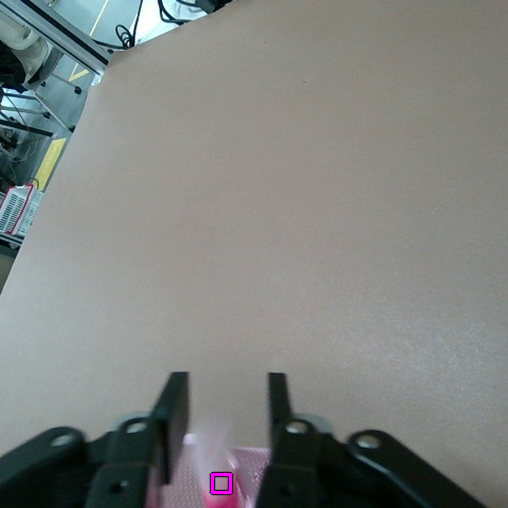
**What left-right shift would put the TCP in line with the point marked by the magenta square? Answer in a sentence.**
Lining my fingers up with the point marked by the magenta square takes a sideways move of 0.9 cm to the left.

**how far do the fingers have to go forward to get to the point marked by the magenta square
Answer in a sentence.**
The approach-axis offset between the TCP and the point marked by the magenta square is 8.2 cm.

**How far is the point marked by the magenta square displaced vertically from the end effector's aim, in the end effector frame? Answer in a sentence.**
Looking through the wrist camera, the vertical separation between the gripper's forward line and the point marked by the magenta square is 8.5 cm down.

